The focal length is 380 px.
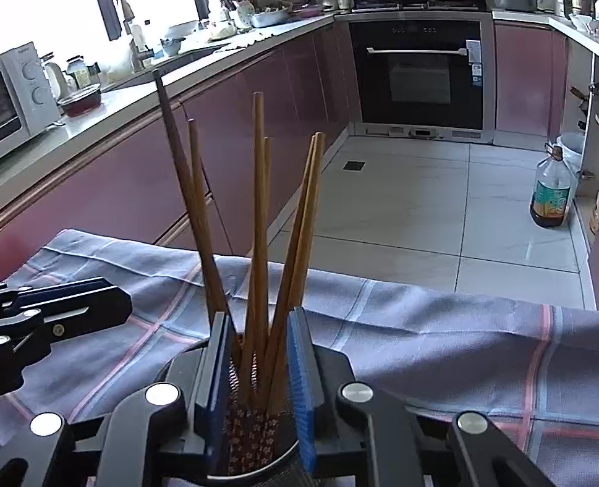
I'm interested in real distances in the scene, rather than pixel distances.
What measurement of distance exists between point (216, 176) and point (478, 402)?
43.26 inches

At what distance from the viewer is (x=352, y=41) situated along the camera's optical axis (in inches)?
79.24

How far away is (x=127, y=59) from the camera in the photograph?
4.317ft

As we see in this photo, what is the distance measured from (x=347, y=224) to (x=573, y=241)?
3.404 feet

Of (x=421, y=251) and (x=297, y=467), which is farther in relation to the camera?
(x=421, y=251)

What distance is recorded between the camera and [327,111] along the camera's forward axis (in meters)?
2.047

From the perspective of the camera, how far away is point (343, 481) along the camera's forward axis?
214 millimetres

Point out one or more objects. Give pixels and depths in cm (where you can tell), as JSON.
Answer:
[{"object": "holder", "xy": [267, 476], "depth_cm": 14.1}, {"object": "upright chopsticks", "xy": [261, 248]}]

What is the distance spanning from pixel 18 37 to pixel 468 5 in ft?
7.502

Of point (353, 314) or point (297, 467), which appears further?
point (353, 314)

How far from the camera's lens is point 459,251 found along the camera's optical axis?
56.05 inches

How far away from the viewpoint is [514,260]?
1.322 m

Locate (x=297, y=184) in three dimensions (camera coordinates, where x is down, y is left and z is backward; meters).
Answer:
(-0.284, 0.010, -1.818)

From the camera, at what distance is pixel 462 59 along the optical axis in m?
1.811

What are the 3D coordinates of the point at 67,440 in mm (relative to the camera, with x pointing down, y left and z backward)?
(41, 46, -59)

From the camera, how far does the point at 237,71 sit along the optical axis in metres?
1.234

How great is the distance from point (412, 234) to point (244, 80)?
0.911 metres

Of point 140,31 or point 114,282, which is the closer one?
point 114,282
